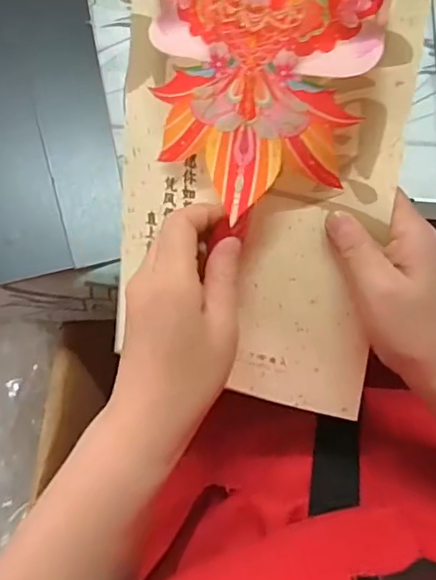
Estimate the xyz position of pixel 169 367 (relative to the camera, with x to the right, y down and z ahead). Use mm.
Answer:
(-23, 34, 290)

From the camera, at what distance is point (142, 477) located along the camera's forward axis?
0.297m

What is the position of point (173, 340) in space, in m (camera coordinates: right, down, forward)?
(-0.021, 0.021, 0.288)

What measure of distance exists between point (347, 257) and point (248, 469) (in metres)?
0.192

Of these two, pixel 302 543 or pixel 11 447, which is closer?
pixel 302 543

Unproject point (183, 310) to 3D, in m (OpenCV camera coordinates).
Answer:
(-0.016, 0.006, 0.288)

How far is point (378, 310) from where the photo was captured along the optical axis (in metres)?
0.291

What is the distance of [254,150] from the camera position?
29.2 cm

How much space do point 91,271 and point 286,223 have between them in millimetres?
174

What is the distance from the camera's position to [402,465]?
41.5cm

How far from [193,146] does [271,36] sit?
81 millimetres

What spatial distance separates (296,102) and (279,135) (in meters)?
0.021

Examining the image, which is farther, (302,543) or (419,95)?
(419,95)

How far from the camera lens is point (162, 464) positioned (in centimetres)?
29.8

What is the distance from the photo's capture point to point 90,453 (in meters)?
0.308

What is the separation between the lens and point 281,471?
41.5 centimetres

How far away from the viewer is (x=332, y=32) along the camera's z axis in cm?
25.3

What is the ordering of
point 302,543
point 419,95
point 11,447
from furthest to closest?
point 11,447 → point 419,95 → point 302,543

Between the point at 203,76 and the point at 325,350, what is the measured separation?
0.186 meters

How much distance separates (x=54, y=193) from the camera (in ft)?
1.425

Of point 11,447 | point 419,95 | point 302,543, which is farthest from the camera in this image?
point 11,447

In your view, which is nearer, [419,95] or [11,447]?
[419,95]

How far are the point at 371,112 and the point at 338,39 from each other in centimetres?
4.6
